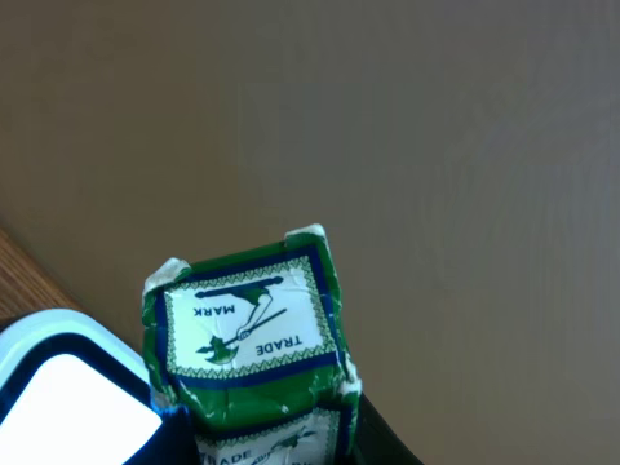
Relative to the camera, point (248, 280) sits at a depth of 7.4 cm.
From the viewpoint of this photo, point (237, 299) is 7.2 cm away.
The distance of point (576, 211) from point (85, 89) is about 24.1 cm.
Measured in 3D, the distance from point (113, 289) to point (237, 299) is 20.1 cm.
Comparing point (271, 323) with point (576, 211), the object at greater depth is point (576, 211).
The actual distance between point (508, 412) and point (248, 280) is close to 32.4 cm.
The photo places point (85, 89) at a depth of 17.4 cm.
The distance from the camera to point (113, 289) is 24.2 cm.
